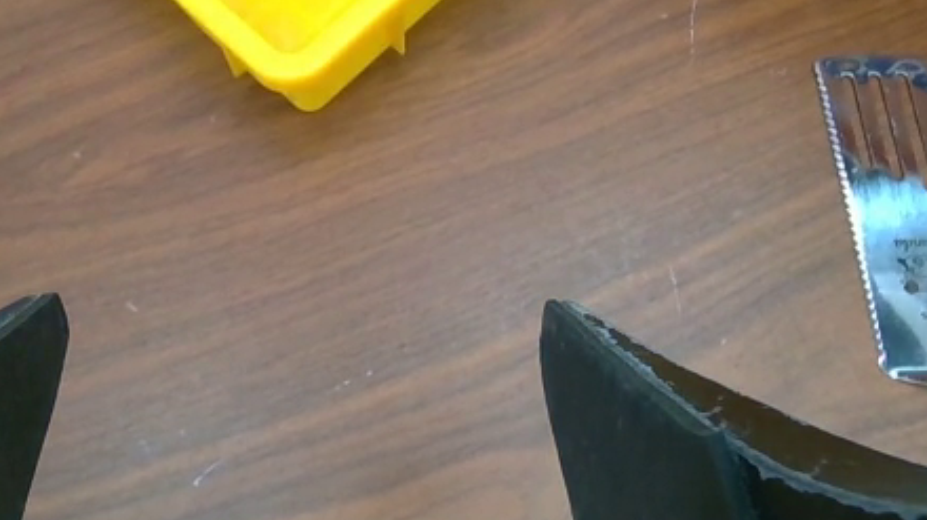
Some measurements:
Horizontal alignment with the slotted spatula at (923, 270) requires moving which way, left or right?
right
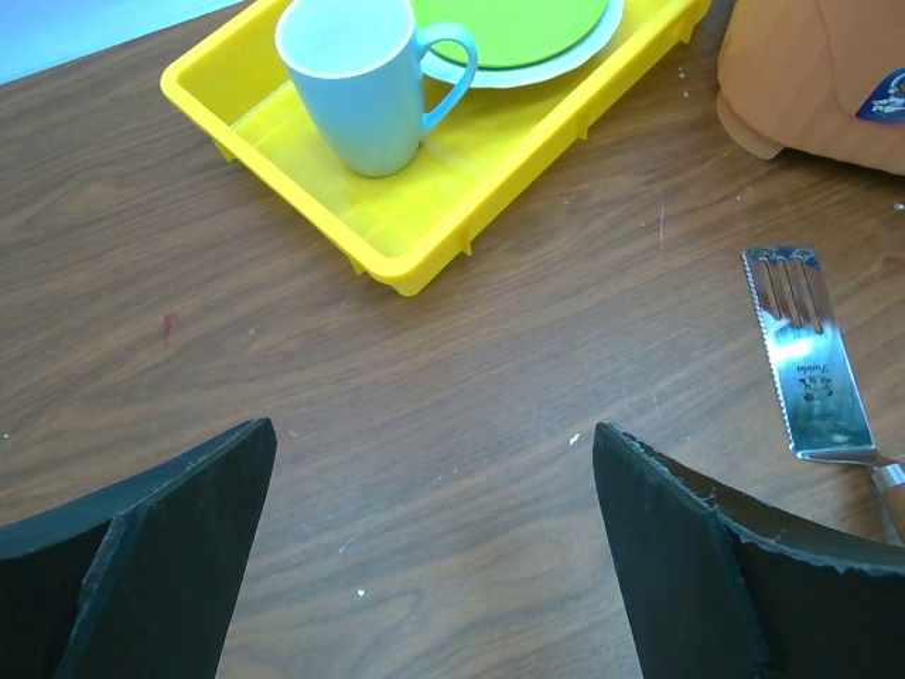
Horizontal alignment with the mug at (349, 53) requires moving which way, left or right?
left
